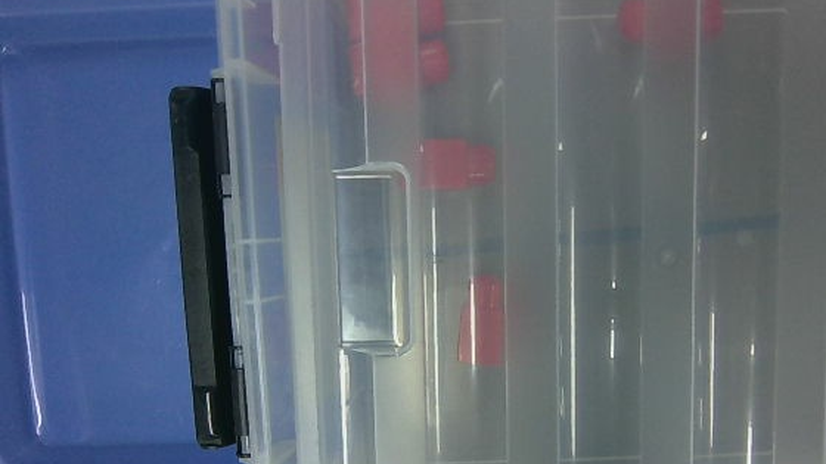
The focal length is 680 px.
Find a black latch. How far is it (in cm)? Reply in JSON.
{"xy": [205, 267], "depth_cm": 32.6}
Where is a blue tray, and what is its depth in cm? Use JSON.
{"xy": [87, 232], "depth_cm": 47.6}
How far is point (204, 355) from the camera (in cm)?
33.2
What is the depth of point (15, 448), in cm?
47.6
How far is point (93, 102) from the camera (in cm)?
46.7
